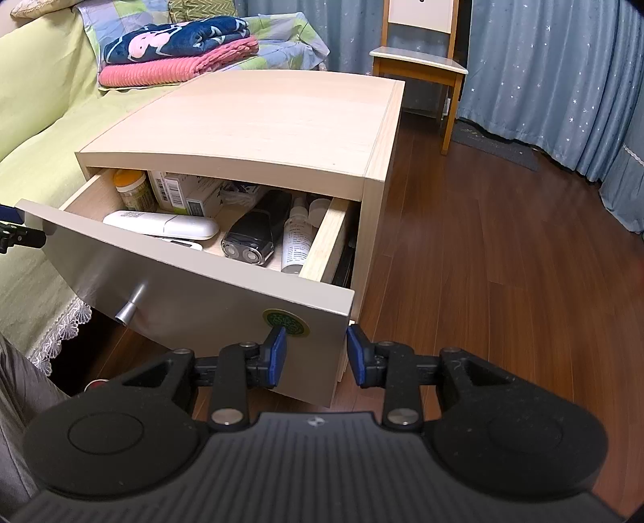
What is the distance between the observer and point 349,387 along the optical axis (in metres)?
0.561

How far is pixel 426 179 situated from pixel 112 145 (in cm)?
102.1

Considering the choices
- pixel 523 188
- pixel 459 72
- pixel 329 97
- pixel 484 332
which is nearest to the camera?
pixel 329 97

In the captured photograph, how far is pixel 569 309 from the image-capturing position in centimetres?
64.7

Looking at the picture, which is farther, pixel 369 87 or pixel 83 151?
pixel 369 87

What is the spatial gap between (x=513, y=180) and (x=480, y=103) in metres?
0.476

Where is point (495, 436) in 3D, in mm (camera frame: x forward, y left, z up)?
(44, -34, -35)

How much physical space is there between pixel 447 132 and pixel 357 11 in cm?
77.1

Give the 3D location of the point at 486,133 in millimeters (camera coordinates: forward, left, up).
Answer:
(1350, -872, 663)

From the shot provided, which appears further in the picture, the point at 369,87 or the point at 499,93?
the point at 499,93

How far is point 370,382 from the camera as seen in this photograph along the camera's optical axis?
0.090 meters

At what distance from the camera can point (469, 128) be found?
1.368 m

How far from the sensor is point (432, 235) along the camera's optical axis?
0.848m

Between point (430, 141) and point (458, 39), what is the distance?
1.858 feet

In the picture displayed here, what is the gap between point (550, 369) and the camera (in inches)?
21.19

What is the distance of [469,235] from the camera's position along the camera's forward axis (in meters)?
0.848

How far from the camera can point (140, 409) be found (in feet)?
0.168

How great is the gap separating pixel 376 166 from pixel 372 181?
19 millimetres

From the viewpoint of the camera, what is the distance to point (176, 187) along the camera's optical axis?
313 mm

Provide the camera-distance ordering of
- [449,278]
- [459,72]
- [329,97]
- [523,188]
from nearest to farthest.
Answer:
[329,97] → [449,278] → [459,72] → [523,188]

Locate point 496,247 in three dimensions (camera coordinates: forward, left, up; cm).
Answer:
(81.7, -52.9, 2.9)

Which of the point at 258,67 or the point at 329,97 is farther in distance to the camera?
the point at 258,67

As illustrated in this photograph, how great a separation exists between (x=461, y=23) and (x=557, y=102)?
0.629 meters
